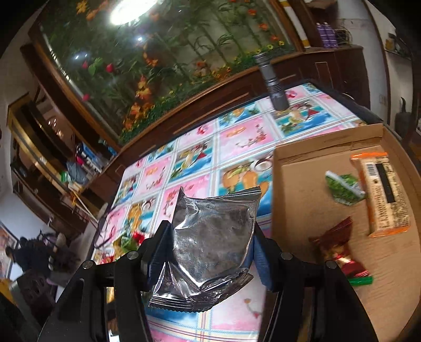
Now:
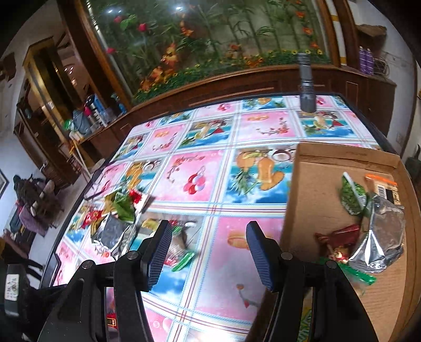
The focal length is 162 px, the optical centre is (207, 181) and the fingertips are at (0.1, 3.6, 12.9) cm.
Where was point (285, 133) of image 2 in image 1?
[263, 140]
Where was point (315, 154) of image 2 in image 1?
[293, 154]
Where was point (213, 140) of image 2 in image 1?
[198, 167]
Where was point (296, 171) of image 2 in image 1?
[278, 177]
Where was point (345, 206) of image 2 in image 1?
[336, 199]
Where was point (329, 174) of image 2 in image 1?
[313, 168]
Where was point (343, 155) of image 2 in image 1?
[322, 145]
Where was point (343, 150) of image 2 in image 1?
[320, 141]
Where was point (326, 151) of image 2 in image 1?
[303, 147]
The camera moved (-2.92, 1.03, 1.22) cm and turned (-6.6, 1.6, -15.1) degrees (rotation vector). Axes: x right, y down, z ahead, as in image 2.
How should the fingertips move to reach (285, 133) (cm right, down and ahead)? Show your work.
Same point in image 1: (263, 140)
Lens distortion: too large to triangulate
Depth by eye ≈ 29.0 cm
Right of the camera ≈ 15.7 cm
Down from the camera ≈ -9.7 cm
Offset = (right, down, depth) − fingertips = (15.7, -9.7, 29.0) − (0.1, 3.6, 12.9) = (15.6, -13.3, 16.1) cm
Is that point where the fingertips would close? no
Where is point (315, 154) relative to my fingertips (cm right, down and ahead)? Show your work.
Same point in image 1: (293, 154)
Lens distortion: too large to triangulate
Depth by eye ≈ 20.3 cm
Right of the camera ≈ 16.2 cm
Down from the camera ≈ -4.1 cm
Offset = (right, down, depth) − fingertips = (16.2, -4.1, 20.3) − (0.1, 3.6, 12.9) = (16.1, -7.7, 7.4) cm
Is that point where the fingertips would close? no
